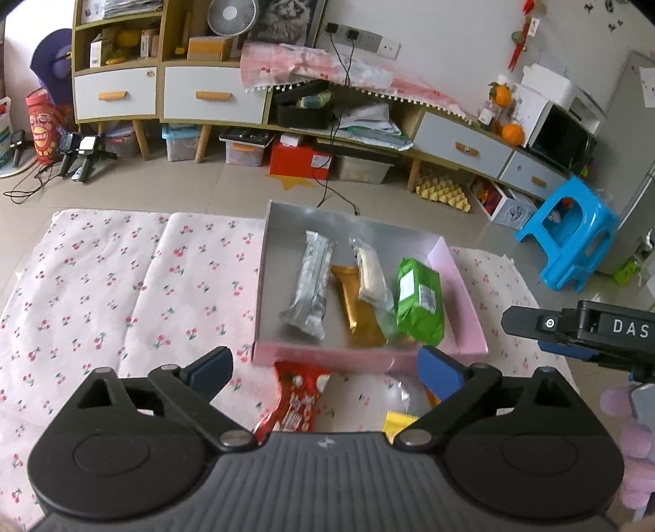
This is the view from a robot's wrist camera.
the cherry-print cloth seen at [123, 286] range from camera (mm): 279
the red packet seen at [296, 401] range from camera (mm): 229
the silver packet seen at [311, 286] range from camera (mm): 303
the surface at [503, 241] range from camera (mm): 1206
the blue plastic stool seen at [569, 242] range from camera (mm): 978
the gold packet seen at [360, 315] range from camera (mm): 313
